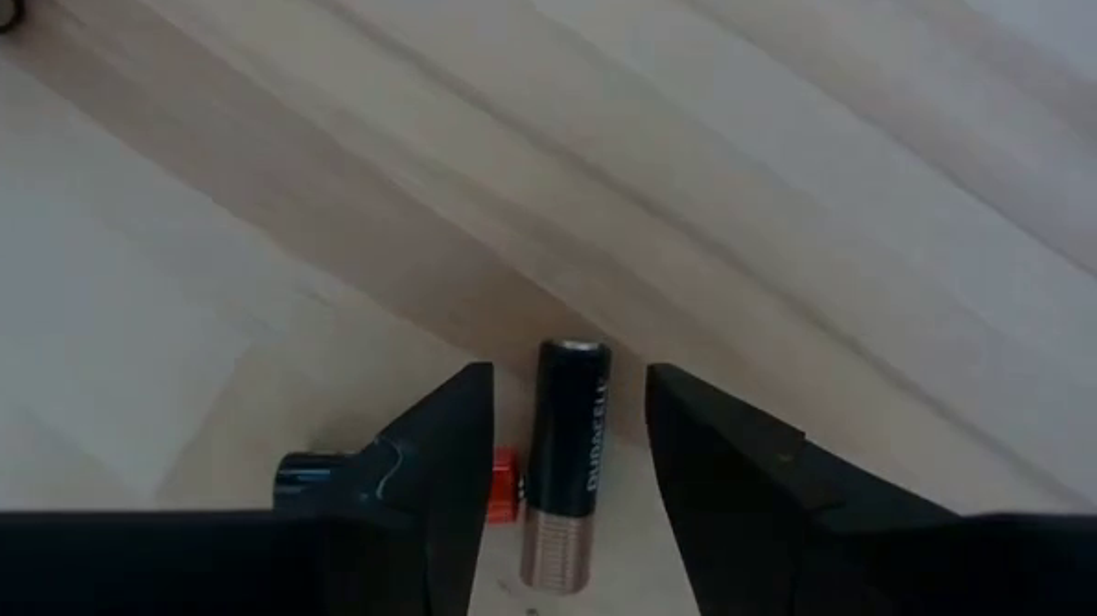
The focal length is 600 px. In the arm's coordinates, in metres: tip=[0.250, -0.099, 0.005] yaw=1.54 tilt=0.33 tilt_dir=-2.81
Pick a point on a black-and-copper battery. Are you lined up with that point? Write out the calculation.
Black-and-copper battery: at (568, 450)
Spot straight below the gripper: (570, 385)
Gap right in the image ≈ -0.001 m
Gap up in the image ≈ -0.012 m
Image right, in the arm's axes = (cos(yaw), sin(yaw)) = (cos(1.54), sin(1.54)) = (0.031, 1.000)
Image up, in the arm's axes = (-sin(yaw), cos(yaw)) = (-1.000, 0.031)
Move = gap right × image right + gap up × image up = -0.001 × (0.031, 1.000) + (-0.012) × (-1.000, 0.031) = (0.012, -0.001) m
Target = tip + move = (0.250, -0.099) + (0.012, -0.001) = (0.262, -0.100) m
Distance to move = √(0.012² + (-0.001)²) = 0.012 m
Lined up (within 0.02 m)? 0.012 < 0.02, so yes
